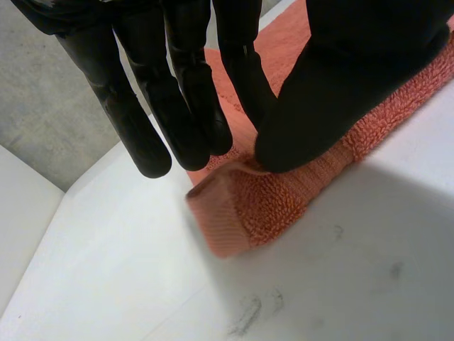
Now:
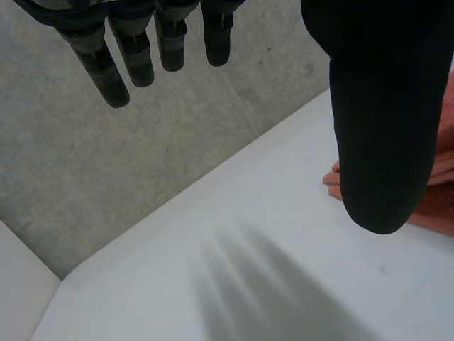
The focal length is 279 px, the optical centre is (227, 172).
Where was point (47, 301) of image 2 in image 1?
[53, 208]
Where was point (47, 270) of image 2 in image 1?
[48, 182]
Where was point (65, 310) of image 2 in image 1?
[70, 210]
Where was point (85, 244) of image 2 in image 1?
[82, 155]
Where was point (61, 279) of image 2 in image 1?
[64, 191]
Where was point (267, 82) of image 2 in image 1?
out of view
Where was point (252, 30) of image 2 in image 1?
out of view
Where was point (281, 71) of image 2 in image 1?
out of view
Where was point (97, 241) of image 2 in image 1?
[93, 151]
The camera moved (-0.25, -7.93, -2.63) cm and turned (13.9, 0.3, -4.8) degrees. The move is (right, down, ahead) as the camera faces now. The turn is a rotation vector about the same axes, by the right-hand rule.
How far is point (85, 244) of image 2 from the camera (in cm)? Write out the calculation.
In image 1: (82, 155)
Lens distortion: small
With the camera's turn undone = (82, 155) rotated by (-13.9, -0.3, 4.8) degrees = (78, 211)
Parallax in y = 211 - 244 = -33 px
Pixels from centre = 211 - 172 = 39 px
Depth = (focal length * move down - pixels from centre * move ahead) / parallax = (279 * (-7.93) - 39 * (-2.63)) / (-33) = (-2212.47 - (-102.57)) / (-33) = -2109.9 / (-33) = 63.9 cm
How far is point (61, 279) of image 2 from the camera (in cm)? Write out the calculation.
In image 1: (64, 191)
Lens distortion: small
With the camera's turn undone = (64, 191) rotated by (-13.9, -0.3, 4.8) degrees = (51, 247)
Parallax in y = 247 - 279 = -32 px
Pixels from centre = 247 - 172 = 75 px
Depth = (focal length * move down - pixels from centre * move ahead) / parallax = (279 * (-7.93) - 75 * (-2.63)) / (-32) = (-2212.47 - (-197.25)) / (-32) = -2015.22 / (-32) = 63.0 cm
